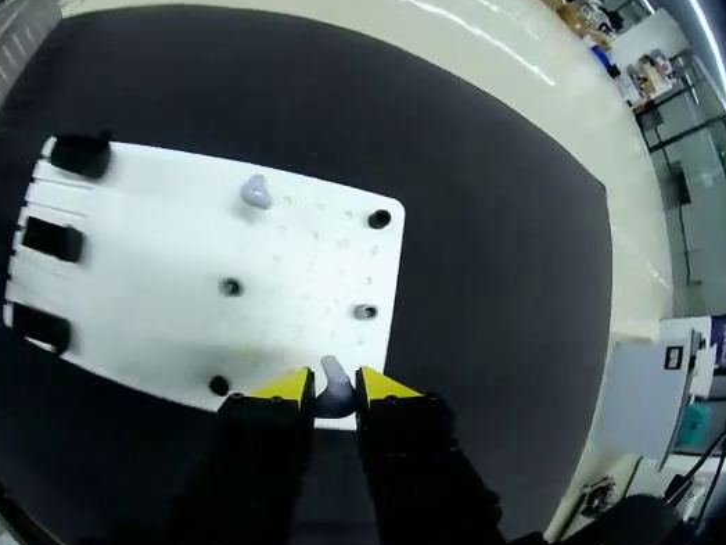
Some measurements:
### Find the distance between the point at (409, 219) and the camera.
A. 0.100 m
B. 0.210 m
B

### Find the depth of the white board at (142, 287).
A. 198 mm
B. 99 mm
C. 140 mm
C

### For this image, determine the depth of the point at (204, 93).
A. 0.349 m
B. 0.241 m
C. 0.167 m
C

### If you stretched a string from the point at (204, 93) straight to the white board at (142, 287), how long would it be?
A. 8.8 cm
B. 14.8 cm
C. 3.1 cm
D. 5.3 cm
B

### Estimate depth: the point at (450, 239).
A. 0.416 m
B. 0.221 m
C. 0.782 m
B

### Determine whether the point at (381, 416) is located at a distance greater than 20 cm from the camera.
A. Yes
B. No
B

